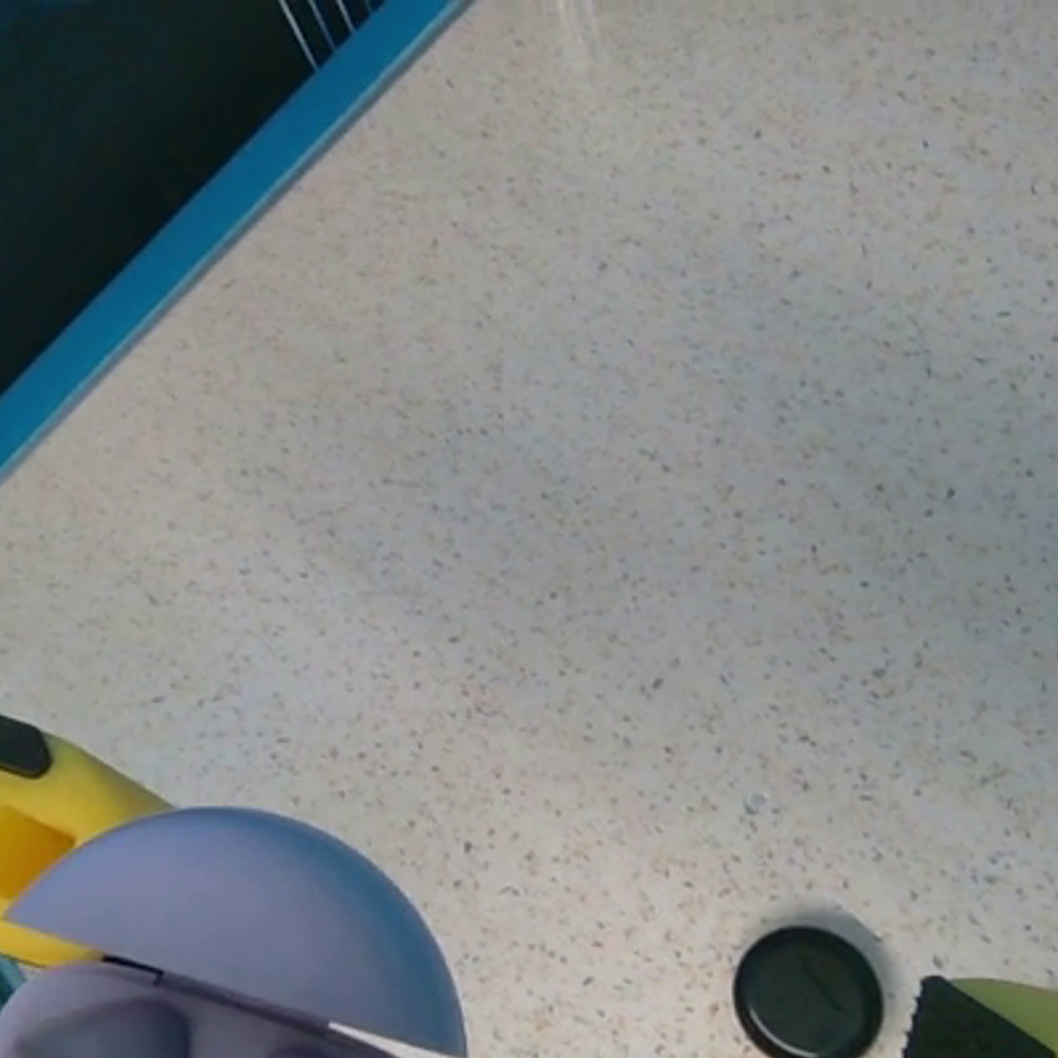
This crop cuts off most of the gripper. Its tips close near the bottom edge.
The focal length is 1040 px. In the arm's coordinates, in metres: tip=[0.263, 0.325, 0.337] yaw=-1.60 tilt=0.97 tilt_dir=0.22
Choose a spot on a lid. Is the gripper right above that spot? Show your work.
Lid: pixel (247, 902)
Where the gripper would land: (405, 1035)
Error right in the picture ~ -0.011 m
Error up in the picture ~ 0.012 m
Picture right, in the arm's axes = (cos(yaw), sin(yaw)) = (cos(-1.60), sin(-1.60)) = (-0.029, -1.000)
Picture up, in the arm's axes = (-sin(yaw), cos(yaw)) = (1.000, -0.029)
Move = error right * picture right + error up * picture up = -0.011 * (-0.029, -1.000) + 0.012 * (1.000, -0.029) = (0.012, 0.011) m
Goal = tip + move = (0.263, 0.325) + (0.012, 0.011) = (0.275, 0.336) m
Distance to move = sqrt(0.012**2 + 0.011**2) = 0.016 m
Lined up (within 0.02 m)? 0.016 < 0.02, so yes
